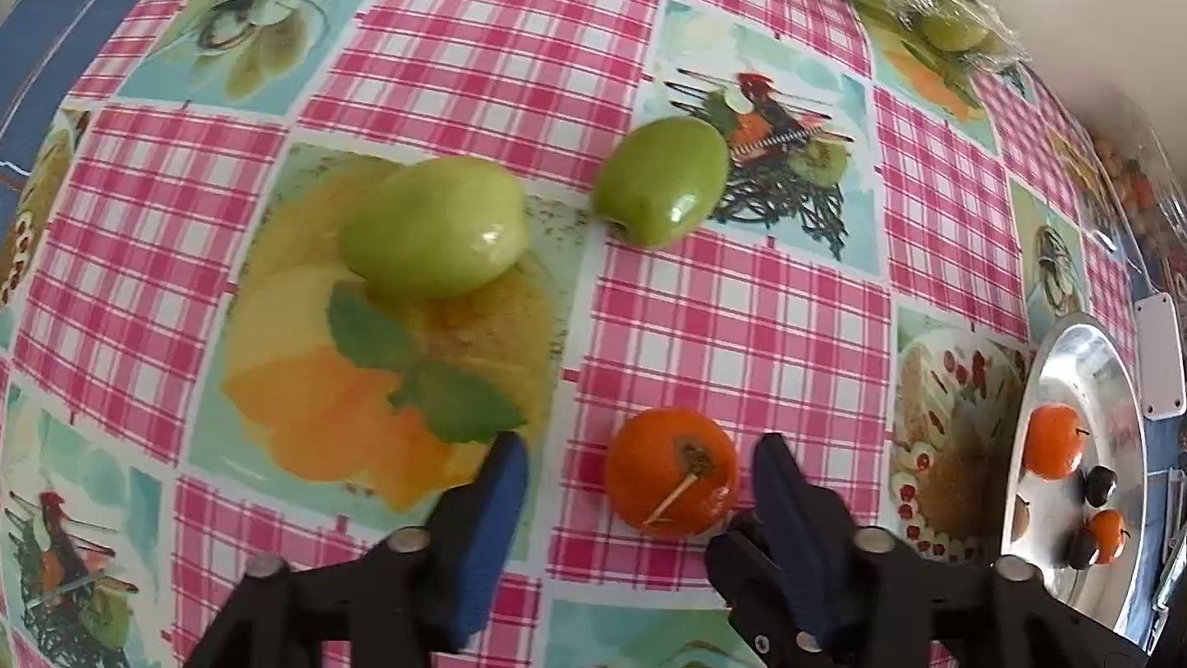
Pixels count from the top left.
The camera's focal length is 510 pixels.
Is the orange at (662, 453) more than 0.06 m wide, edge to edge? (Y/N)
N
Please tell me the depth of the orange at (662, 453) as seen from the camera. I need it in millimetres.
Roughly 123 mm
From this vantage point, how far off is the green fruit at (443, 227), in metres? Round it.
Roughly 0.12 m
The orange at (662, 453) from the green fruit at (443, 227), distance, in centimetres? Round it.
Roughly 8 cm
